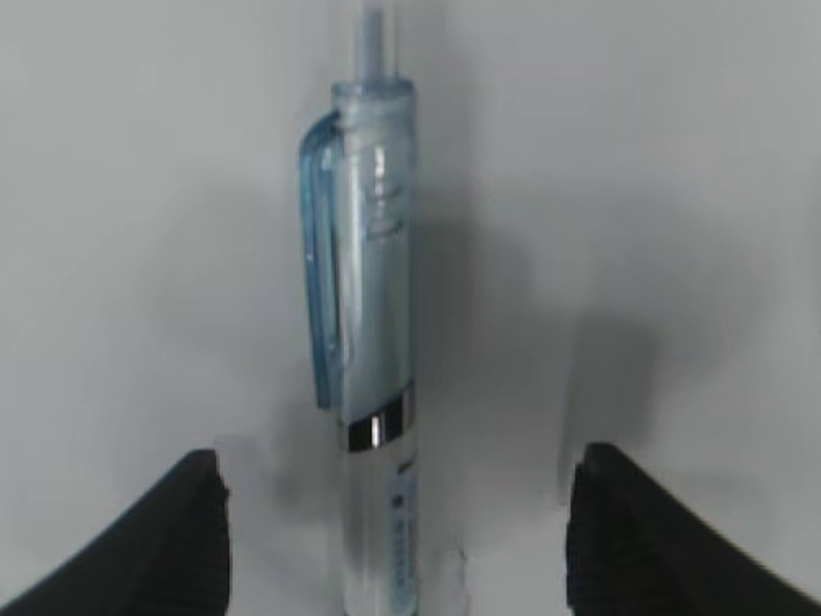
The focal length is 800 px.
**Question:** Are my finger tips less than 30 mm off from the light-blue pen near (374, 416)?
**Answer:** yes

